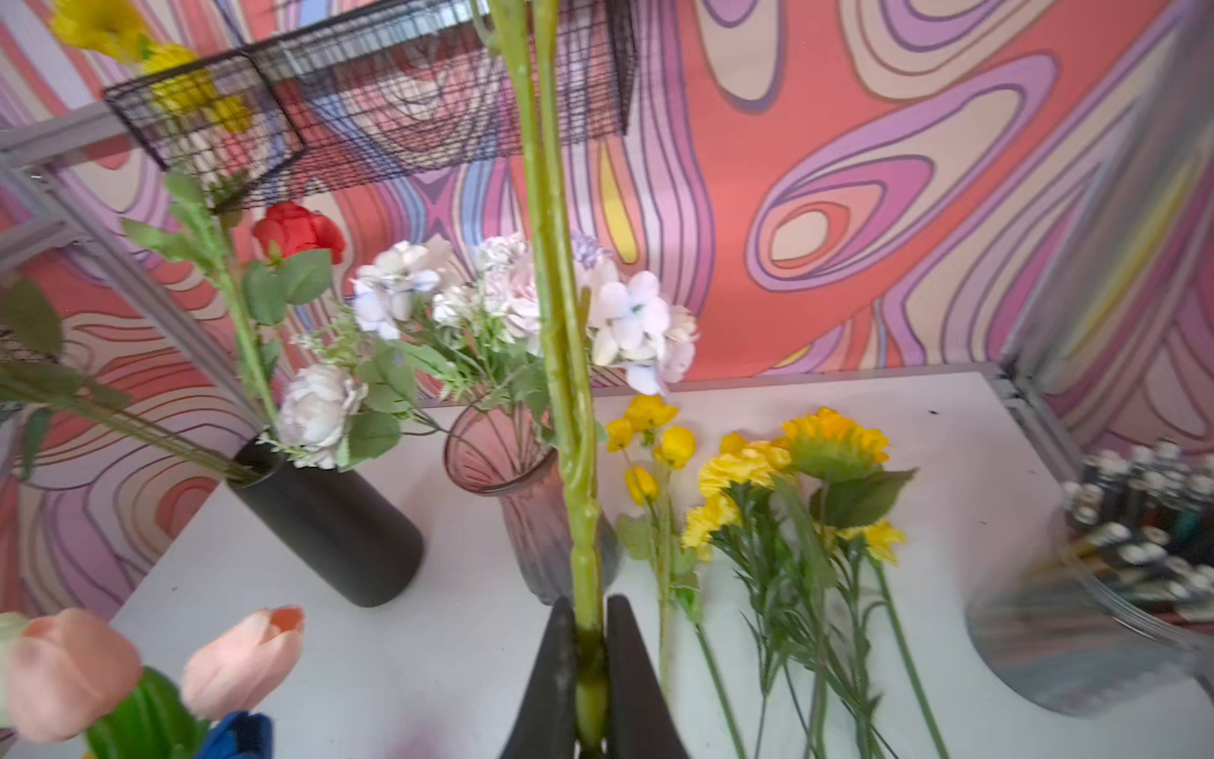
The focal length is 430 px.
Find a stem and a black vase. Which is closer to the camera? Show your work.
Stem: pixel (912, 673), depth ≈ 34.0 cm
Black vase: pixel (360, 544), depth ≈ 45.0 cm
Depths: 34.0 < 45.0
Answer: stem
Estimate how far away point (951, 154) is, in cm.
40.7
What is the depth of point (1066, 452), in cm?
45.2
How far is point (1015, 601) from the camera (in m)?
0.286
